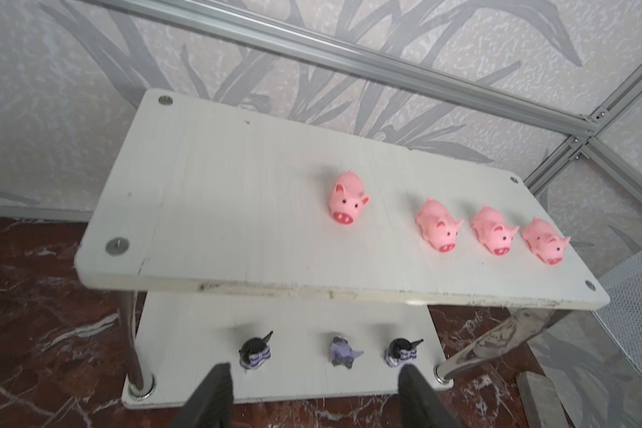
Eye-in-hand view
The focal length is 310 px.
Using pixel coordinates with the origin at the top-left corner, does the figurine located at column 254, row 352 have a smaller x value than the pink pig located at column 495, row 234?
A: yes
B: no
A: yes
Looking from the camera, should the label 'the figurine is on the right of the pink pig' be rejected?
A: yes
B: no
A: yes
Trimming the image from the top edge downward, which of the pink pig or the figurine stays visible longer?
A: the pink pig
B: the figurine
B: the figurine
